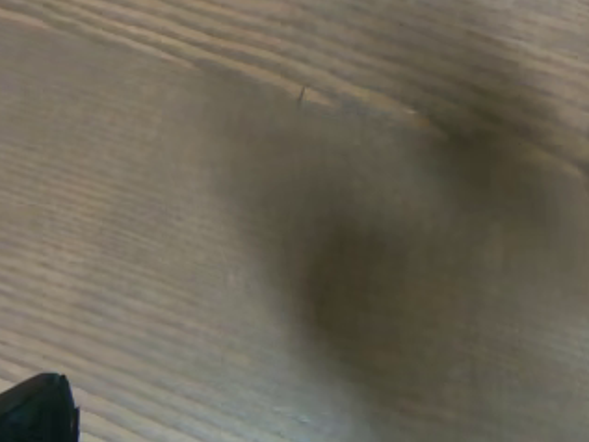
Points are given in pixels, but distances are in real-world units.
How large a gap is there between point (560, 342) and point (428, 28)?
178mm

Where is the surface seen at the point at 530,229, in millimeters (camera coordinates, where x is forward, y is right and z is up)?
(281, 115, -5)

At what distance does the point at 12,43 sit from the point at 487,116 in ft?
0.818

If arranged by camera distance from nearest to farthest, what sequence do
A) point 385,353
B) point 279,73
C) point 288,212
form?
point 385,353
point 288,212
point 279,73

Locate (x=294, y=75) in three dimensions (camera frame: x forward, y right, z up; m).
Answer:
(0.317, 0.001, 0.076)

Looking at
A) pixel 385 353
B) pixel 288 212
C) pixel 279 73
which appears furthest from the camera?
pixel 279 73

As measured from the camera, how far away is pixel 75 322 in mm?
290

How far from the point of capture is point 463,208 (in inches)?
11.32

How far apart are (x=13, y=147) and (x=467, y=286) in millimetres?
229

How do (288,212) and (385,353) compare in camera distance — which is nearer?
(385,353)

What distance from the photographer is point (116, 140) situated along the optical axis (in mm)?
315

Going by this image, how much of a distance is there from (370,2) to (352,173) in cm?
10.3

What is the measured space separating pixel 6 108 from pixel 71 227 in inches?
2.91

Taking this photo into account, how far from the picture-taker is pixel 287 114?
31.1 cm

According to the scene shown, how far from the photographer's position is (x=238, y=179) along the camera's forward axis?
0.993 ft

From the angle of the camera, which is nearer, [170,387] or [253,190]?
[170,387]

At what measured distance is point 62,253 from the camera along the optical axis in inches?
11.80

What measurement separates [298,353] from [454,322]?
72 millimetres

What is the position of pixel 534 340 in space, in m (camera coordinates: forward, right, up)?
(0.266, 0.110, -0.056)

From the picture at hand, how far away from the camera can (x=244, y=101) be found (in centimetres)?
31.5

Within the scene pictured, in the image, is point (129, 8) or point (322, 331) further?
point (129, 8)

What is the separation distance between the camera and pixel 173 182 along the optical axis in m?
0.305

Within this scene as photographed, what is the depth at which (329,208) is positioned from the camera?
0.294m
